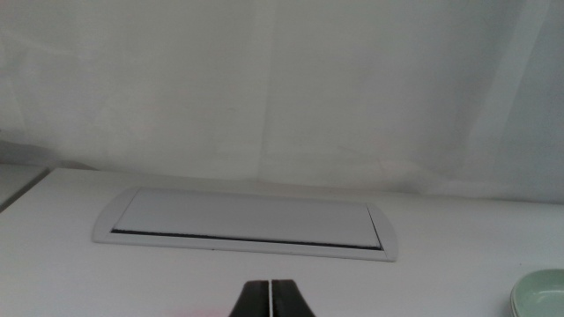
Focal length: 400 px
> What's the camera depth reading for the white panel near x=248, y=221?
19.1 in
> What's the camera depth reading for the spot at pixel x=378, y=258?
17.3 in
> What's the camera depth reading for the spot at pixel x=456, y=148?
21.8 in
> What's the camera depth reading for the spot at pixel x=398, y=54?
19.6 in
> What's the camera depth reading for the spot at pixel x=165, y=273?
15.5 in
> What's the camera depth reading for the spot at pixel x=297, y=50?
19.3 in
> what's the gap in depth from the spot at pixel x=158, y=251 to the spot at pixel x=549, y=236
3.6 in
